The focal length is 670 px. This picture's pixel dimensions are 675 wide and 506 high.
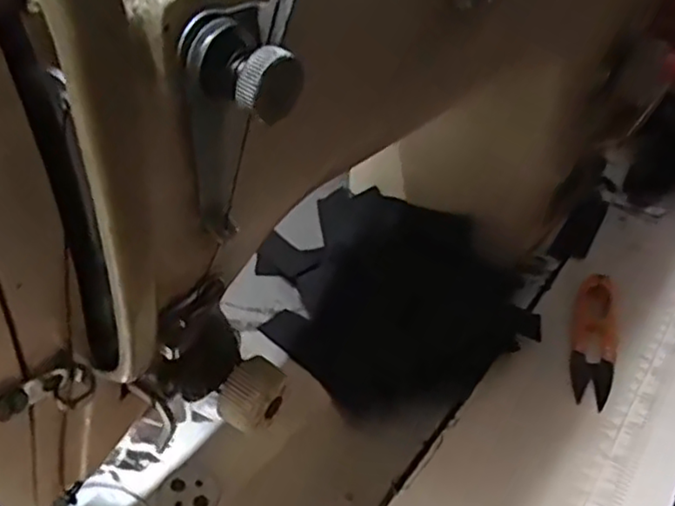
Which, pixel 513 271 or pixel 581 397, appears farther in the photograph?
pixel 513 271

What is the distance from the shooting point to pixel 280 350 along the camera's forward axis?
0.372 meters

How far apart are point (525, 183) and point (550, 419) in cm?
21.5

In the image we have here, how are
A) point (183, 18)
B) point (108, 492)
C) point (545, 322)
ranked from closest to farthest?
point (183, 18)
point (108, 492)
point (545, 322)

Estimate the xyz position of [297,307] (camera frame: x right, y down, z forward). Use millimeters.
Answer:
(-23, 32, 394)

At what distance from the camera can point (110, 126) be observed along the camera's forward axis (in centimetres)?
10.7

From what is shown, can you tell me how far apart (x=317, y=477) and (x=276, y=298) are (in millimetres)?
117

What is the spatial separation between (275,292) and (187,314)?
0.744 feet

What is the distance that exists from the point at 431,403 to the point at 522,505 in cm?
6.8

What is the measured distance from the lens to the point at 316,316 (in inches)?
15.22

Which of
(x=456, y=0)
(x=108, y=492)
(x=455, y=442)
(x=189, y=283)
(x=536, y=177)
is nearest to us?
(x=189, y=283)

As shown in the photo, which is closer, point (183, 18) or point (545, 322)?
point (183, 18)

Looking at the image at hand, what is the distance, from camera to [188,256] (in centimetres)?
17.0

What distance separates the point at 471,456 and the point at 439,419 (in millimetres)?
25

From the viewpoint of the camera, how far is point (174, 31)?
0.434ft

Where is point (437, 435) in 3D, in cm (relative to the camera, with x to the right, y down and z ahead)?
(5.1, 9.3, 34.1)

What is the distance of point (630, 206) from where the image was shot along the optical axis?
0.506 meters

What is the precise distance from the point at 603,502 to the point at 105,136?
0.304 metres

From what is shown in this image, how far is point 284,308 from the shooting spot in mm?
395

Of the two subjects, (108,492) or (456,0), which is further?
(108,492)

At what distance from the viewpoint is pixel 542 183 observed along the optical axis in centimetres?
51.5

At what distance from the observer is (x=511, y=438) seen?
1.137 feet

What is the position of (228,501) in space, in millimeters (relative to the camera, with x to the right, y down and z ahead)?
(-49, 112, 303)
